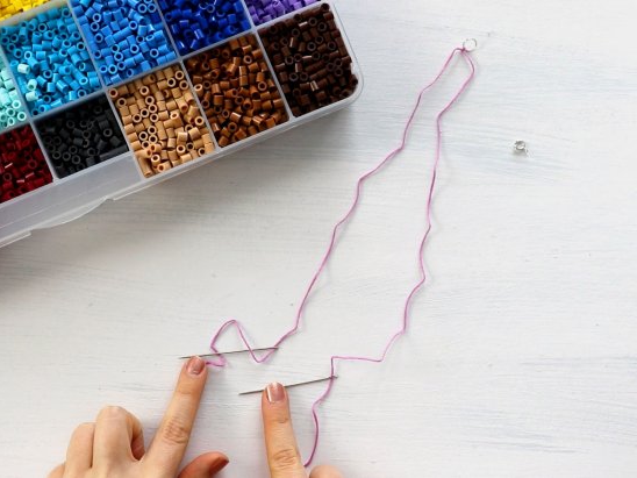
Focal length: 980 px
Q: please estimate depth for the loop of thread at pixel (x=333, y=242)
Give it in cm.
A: 41 centimeters from the camera.
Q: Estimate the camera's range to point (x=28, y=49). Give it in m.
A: Somewhere near 0.39 meters.
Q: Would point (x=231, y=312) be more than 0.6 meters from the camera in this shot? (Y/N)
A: N
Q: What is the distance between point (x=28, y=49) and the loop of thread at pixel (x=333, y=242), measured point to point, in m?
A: Straight line: 0.15 meters.
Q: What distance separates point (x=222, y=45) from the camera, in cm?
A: 39 centimeters or so.
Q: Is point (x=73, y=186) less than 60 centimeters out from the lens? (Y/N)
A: Y
